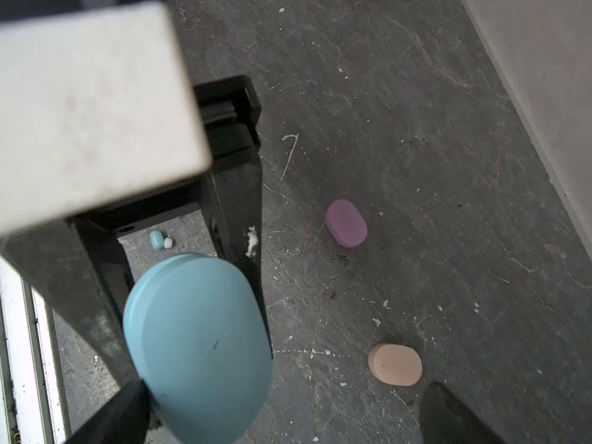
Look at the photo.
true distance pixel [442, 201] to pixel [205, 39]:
40 centimetres
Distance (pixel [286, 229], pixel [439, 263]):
21 centimetres
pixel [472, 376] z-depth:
41 centimetres
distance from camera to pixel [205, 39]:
45 centimetres
